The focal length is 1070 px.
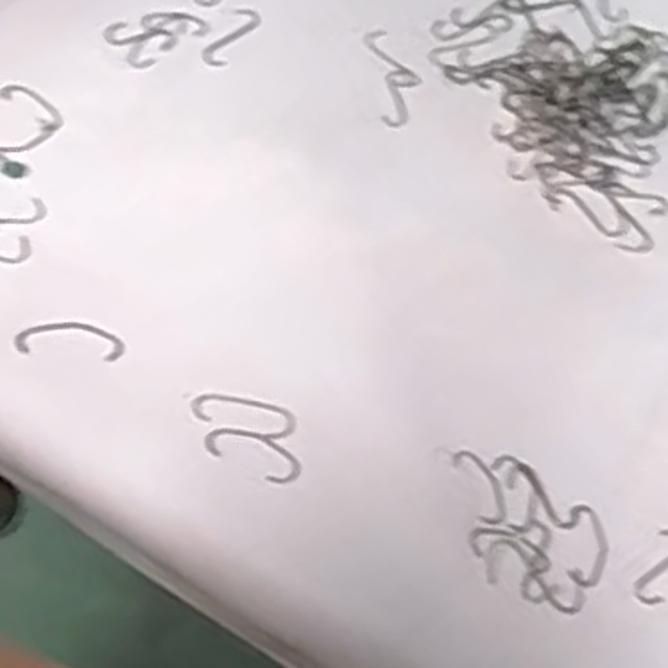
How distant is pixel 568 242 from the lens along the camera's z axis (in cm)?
49.0

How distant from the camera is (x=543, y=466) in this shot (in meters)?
0.450

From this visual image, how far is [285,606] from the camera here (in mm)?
433

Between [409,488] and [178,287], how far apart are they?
0.139 meters

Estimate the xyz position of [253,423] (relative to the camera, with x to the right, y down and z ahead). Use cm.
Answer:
(-3.4, 3.8, 46.4)

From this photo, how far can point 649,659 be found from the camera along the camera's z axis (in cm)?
41.7

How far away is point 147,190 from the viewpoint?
0.507 metres

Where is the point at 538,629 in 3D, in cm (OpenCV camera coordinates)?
(8.0, 11.5, 42.4)

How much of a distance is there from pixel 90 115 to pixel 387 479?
0.772 feet

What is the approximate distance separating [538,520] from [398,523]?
0.188 ft

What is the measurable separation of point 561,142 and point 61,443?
26.8 cm

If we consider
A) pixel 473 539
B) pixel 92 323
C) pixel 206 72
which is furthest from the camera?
pixel 206 72

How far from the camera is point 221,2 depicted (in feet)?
1.817

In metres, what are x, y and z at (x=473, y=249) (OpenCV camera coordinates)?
(0.064, -0.039, 0.491)

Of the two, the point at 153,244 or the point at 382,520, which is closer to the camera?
the point at 382,520

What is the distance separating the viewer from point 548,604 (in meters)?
0.428

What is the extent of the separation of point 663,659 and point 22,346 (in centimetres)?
29.9

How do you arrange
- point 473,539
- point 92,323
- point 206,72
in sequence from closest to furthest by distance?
point 473,539 → point 92,323 → point 206,72

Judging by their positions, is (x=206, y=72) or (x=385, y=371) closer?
(x=385, y=371)

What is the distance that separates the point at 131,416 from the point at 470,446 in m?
0.146

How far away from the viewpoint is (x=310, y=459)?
0.456 m

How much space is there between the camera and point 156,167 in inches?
20.15

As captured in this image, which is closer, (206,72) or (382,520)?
(382,520)
